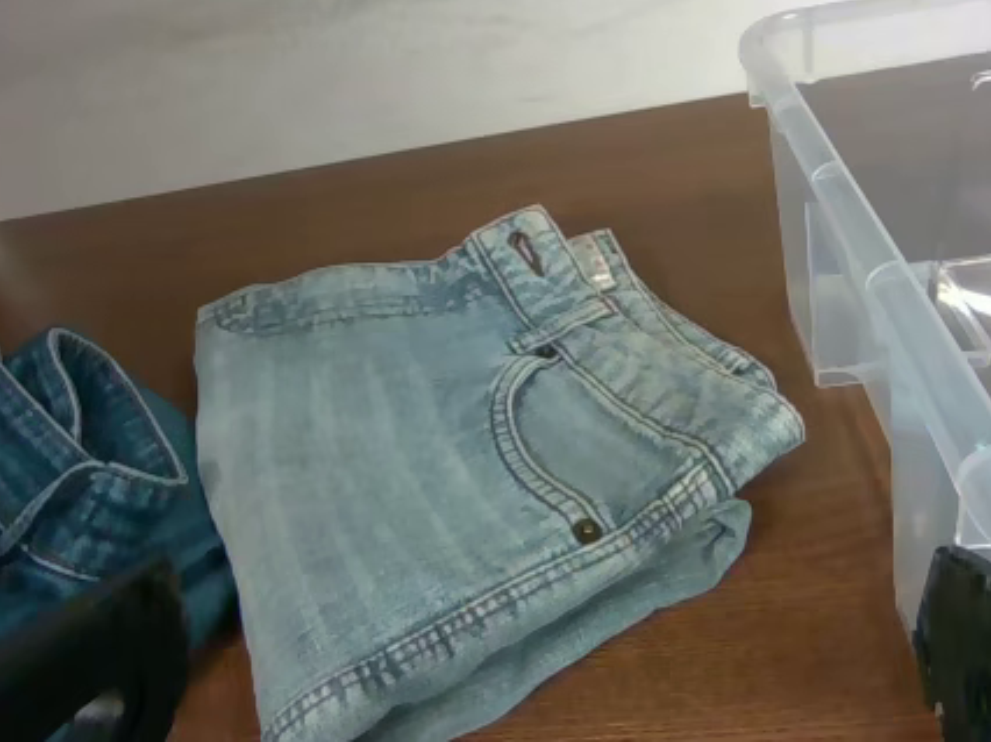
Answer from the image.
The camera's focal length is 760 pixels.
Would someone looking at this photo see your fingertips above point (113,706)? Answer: yes
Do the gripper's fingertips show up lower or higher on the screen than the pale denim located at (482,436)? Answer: lower
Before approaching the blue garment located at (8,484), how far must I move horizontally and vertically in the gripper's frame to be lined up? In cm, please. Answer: 21.7 cm left and 11.3 cm down
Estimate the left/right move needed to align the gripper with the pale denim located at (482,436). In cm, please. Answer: 3.1 cm left
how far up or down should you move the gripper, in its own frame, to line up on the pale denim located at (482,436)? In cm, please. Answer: 10.1 cm down
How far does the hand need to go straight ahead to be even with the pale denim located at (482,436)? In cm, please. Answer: around 18.2 cm
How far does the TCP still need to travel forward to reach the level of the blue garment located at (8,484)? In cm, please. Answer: around 16.5 cm
